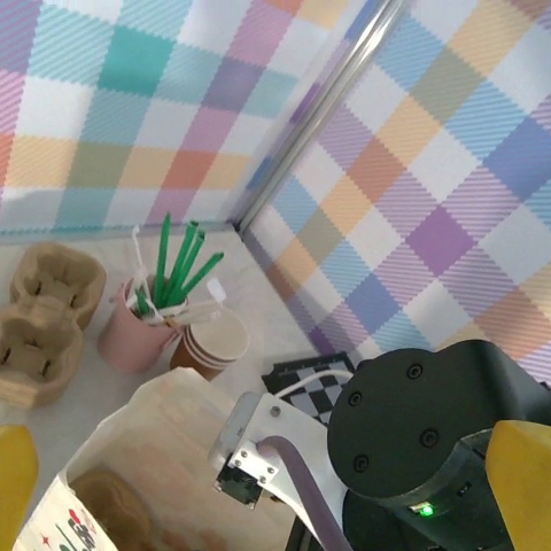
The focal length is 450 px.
How far off is the brown cup carrier near column 26, row 350 from whoever took this picture (cm)? 53.6
What's the brown cup carrier near column 26, row 350's width (cm)? 9.8
